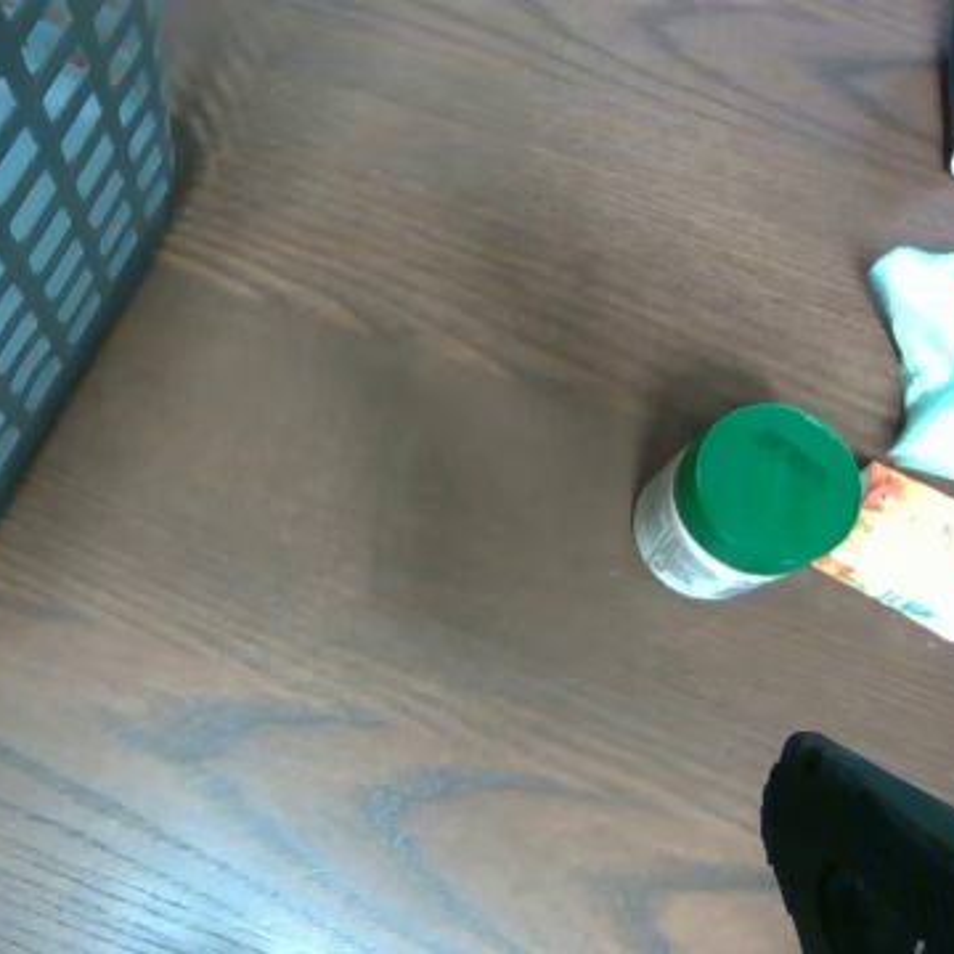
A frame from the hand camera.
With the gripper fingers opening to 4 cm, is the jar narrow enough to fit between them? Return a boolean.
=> false
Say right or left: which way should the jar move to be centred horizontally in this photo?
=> left
